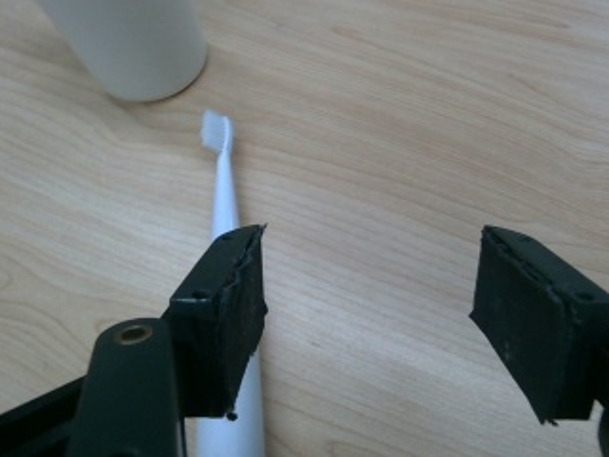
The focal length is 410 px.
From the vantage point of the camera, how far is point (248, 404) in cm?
16.1

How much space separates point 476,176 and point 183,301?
18.3 cm

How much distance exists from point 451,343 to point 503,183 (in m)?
0.089

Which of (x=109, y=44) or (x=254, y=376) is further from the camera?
(x=109, y=44)

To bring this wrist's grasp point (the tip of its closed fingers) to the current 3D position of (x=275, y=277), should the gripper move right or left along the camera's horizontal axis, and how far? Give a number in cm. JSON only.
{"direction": "left", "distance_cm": 3.1}

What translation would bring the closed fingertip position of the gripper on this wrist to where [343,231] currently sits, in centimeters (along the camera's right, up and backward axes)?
(0.3, 0.7, -9.3)

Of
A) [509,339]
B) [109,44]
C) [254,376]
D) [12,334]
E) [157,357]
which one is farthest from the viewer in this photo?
[109,44]

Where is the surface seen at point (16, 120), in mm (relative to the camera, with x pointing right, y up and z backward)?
(-172, 64, -258)

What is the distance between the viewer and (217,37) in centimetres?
27.7

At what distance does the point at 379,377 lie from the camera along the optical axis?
17.2 centimetres

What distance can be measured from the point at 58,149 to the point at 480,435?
26.1cm

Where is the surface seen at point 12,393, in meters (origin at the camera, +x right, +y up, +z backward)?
(-0.125, -0.071, -0.186)

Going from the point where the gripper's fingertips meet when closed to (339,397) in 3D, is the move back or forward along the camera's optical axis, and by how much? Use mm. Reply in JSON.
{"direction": "forward", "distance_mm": 59}

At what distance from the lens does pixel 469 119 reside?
22.8cm

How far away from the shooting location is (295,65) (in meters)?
0.258

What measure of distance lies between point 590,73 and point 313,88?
0.548 feet

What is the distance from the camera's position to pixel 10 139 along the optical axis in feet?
0.827

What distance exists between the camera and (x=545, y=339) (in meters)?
0.072

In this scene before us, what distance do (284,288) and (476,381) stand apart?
9.3cm

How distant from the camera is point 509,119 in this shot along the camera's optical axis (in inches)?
8.86

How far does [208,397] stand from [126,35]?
0.665 feet

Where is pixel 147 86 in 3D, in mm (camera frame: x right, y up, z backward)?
(-90, 82, -244)

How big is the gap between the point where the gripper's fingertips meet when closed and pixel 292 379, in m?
0.088

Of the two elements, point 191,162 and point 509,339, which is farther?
point 191,162

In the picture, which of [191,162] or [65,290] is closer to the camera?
[65,290]

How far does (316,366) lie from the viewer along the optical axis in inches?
6.97

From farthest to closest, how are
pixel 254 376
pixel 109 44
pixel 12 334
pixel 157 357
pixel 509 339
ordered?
1. pixel 109 44
2. pixel 12 334
3. pixel 254 376
4. pixel 509 339
5. pixel 157 357
